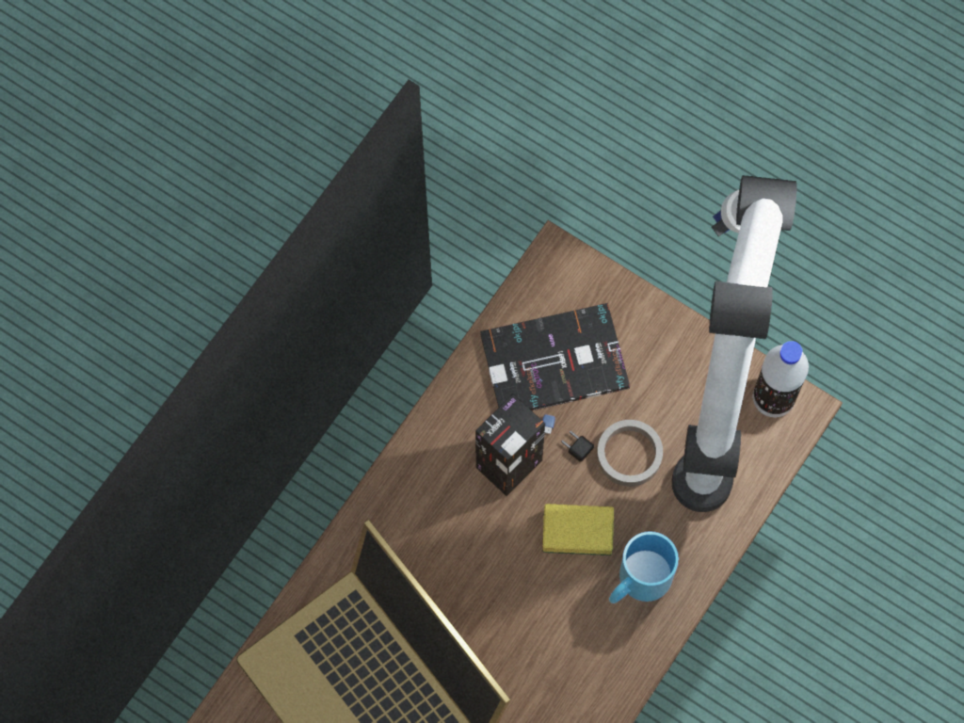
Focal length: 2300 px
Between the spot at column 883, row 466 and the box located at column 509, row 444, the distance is 1.11 m.
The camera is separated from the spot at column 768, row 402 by 3.35 m.
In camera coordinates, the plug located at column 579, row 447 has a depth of 3.37 m.
